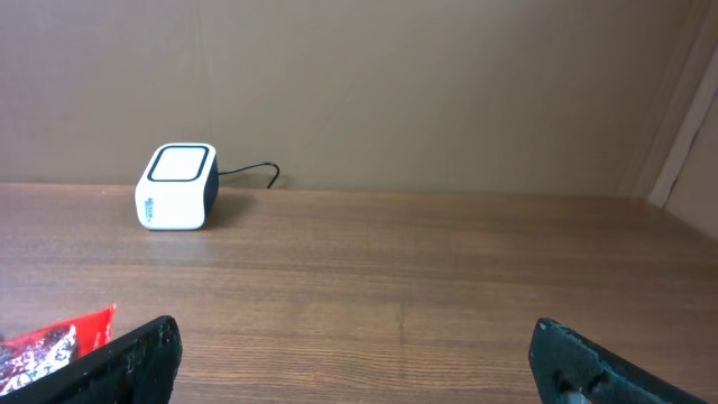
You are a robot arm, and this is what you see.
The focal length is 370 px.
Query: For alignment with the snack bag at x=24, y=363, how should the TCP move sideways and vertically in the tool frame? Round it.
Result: left 23 centimetres / down 14 centimetres
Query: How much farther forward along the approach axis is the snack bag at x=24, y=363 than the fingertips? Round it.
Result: 11 centimetres
